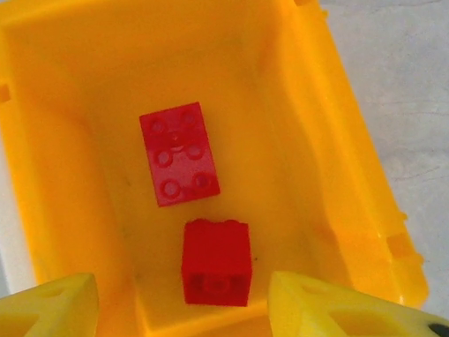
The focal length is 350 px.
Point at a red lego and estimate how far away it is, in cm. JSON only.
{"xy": [217, 250], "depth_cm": 16.4}
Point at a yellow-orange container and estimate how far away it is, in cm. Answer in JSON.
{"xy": [219, 26], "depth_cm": 16.9}
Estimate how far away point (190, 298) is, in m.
0.162
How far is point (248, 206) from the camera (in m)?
0.186
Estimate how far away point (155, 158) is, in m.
0.171
